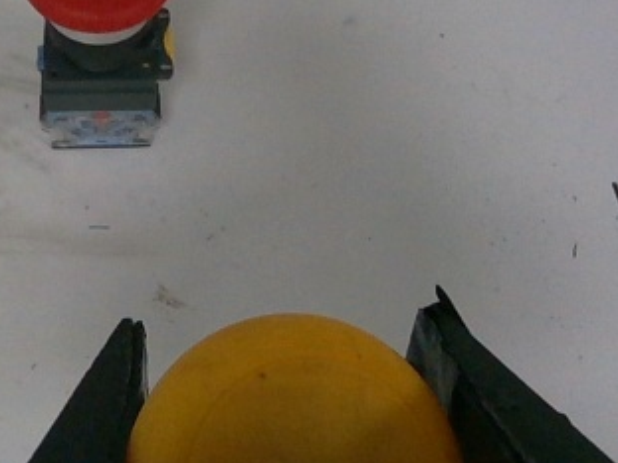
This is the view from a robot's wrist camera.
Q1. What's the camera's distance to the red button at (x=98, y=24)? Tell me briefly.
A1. The z-distance from the camera to the red button at (x=98, y=24) is 18.3 centimetres.

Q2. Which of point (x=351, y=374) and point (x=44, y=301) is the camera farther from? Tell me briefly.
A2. Between point (x=44, y=301) and point (x=351, y=374), the one that lies farther from the camera is point (x=44, y=301).

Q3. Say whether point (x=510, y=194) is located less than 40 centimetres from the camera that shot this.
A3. Yes.

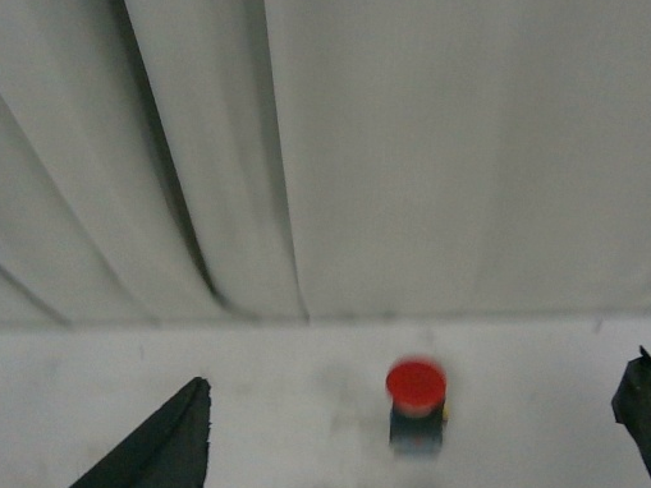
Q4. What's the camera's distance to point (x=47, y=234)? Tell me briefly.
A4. The z-distance from the camera to point (x=47, y=234) is 38.3 centimetres.

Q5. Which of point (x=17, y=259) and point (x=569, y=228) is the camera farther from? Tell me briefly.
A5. Between point (x=569, y=228) and point (x=17, y=259), the one that lies farther from the camera is point (x=17, y=259).

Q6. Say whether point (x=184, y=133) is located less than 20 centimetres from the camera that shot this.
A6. No.

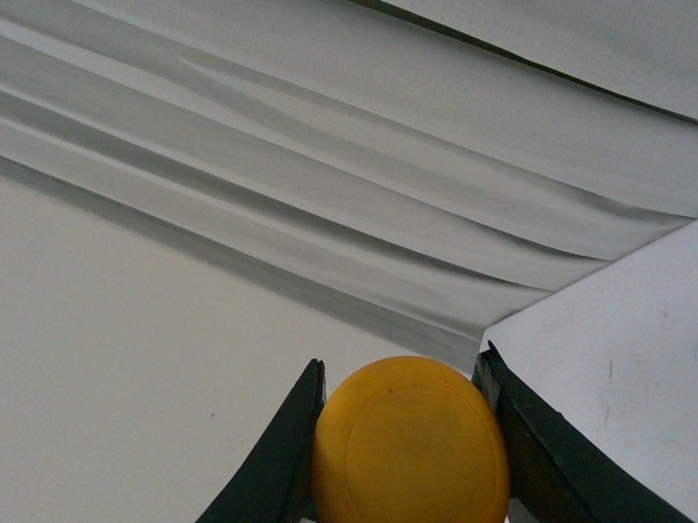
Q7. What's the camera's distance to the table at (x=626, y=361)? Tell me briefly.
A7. The z-distance from the camera to the table at (x=626, y=361) is 45.9 centimetres.

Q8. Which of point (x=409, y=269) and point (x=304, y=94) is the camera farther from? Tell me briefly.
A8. Between point (x=304, y=94) and point (x=409, y=269), the one that lies farther from the camera is point (x=409, y=269).

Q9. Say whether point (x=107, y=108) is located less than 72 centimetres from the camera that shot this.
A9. Yes.

